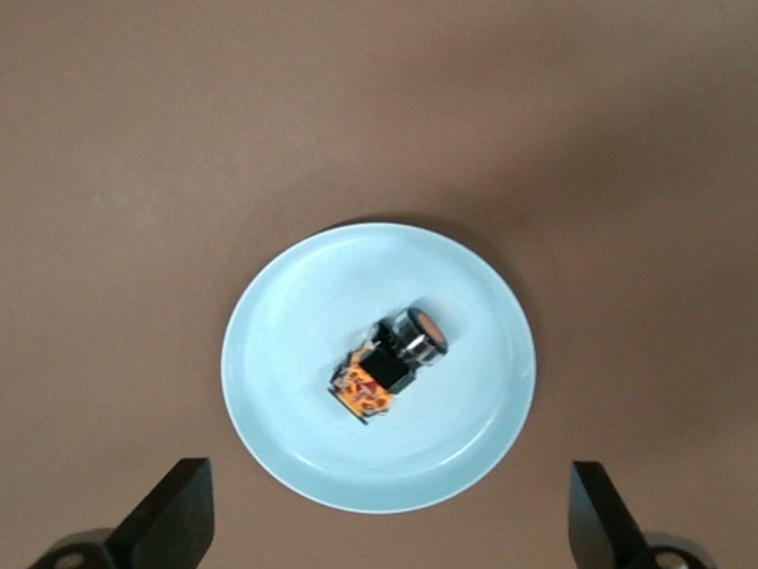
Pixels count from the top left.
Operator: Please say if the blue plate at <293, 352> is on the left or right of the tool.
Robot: The answer is left.
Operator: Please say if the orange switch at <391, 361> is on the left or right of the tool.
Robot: The answer is left.
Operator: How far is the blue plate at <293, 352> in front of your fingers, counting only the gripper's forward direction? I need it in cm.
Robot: 20.4 cm in the pointing direction.
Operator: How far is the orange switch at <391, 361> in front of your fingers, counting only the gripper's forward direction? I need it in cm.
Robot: Approx. 18.2 cm.
